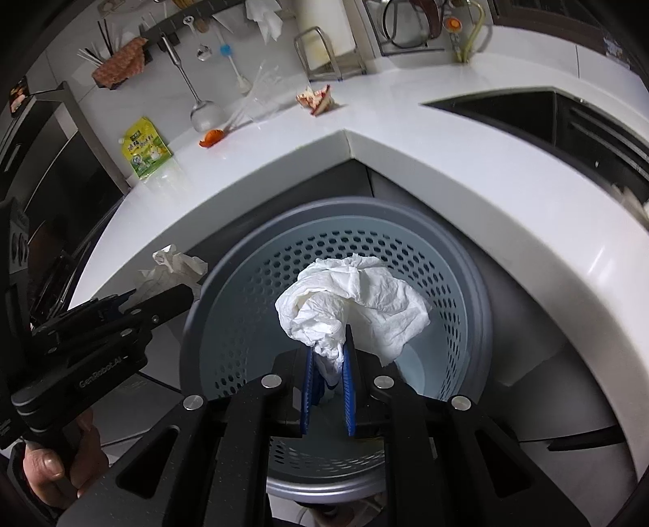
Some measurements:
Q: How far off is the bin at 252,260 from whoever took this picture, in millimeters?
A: ~273 mm
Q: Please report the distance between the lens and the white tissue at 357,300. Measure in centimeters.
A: ~12.2 cm
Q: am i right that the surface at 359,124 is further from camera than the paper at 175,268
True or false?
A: True
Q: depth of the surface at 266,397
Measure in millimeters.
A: ~69 mm
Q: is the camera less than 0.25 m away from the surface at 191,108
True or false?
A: False
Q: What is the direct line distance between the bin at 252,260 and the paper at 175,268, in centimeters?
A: ~12.4 cm
